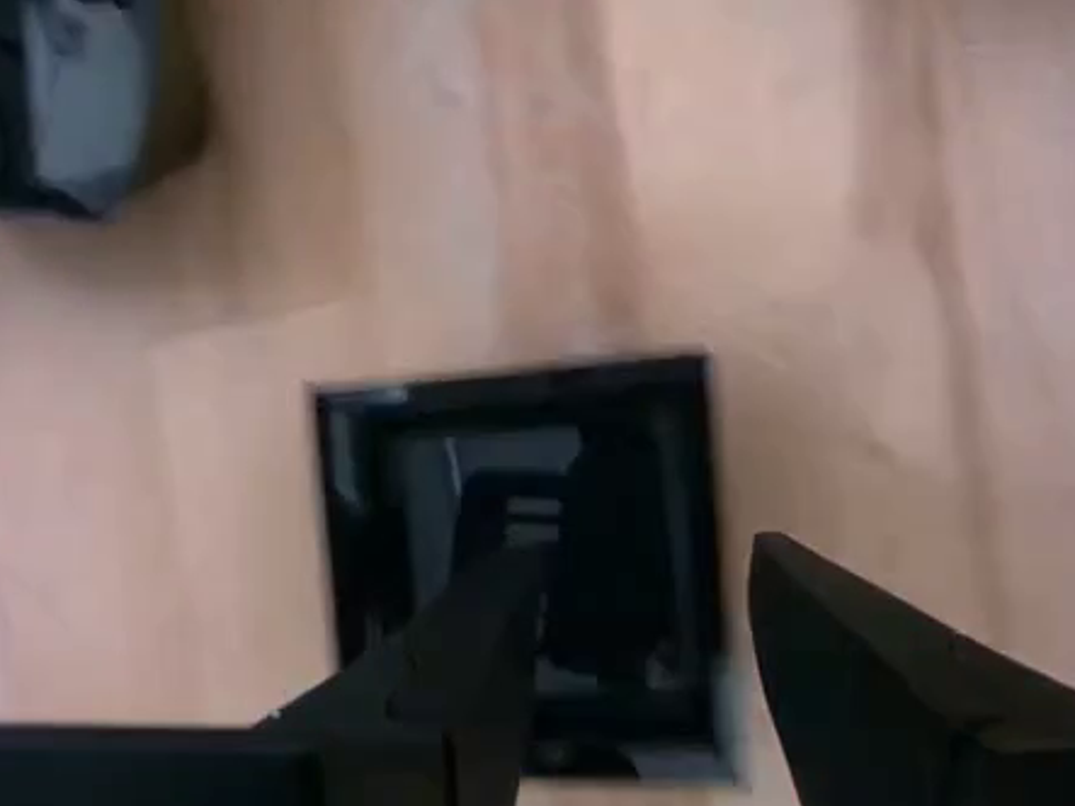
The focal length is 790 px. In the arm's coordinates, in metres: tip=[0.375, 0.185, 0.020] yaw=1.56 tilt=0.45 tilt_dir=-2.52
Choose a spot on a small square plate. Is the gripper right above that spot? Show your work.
Small square plate: at (620, 562)
Spot straight below the gripper: (652, 550)
Error right in the picture ~ -0.005 m
Error up in the picture ~ -0.002 m
Picture right, in the arm's axes = (cos(yaw), sin(yaw)) = (cos(1.56), sin(1.56)) = (0.011, 1.000)
Picture up, in the arm's axes = (-sin(yaw), cos(yaw)) = (-1.000, 0.011)
Move = error right * picture right + error up * picture up = -0.005 * (0.011, 1.000) + (-0.002) * (-1.000, 0.011) = (0.002, -0.005) m
Target = tip + move = (0.375, 0.185) + (0.002, -0.005) = (0.377, 0.180) m
Distance to move = sqrt(0.002**2 + (-0.005)**2) = 0.005 m
Lined up (within 0.02 m)? 0.005 < 0.02, so yes
